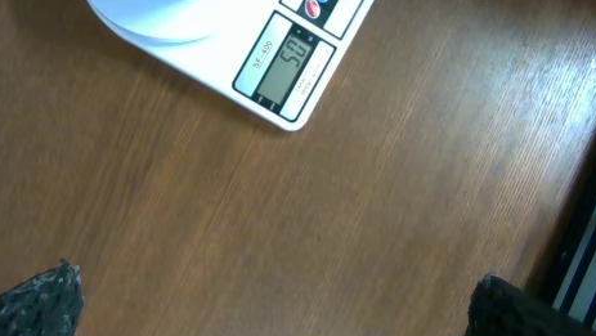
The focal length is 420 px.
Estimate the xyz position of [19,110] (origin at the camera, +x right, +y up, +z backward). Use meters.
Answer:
(-0.221, 0.046, -0.319)

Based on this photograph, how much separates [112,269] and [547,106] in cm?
37.2

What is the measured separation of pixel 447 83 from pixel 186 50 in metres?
0.207

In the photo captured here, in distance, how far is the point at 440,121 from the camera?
0.339 meters

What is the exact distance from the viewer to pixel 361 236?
0.334m

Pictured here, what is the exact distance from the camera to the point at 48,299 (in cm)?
8.1

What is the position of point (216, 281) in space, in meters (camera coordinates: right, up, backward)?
(-0.063, -0.088, -0.327)

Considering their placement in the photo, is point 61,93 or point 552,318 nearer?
point 552,318

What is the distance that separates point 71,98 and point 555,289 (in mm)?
405

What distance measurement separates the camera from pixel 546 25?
0.344 m

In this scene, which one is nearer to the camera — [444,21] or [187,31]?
[187,31]

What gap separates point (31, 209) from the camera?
31.9 cm

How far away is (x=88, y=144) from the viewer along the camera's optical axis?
12.68 inches

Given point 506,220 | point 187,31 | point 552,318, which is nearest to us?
point 552,318

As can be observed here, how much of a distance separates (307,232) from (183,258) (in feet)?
0.323

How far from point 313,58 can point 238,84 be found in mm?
60

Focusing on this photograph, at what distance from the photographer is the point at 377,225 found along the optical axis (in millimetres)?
335

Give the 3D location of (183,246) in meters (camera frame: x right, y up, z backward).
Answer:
(-0.089, -0.061, -0.326)

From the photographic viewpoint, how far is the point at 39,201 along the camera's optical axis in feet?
1.049

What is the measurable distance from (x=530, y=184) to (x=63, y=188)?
1.221 ft

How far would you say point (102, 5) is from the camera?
0.926 ft

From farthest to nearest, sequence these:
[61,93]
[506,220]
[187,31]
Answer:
[506,220] > [61,93] > [187,31]
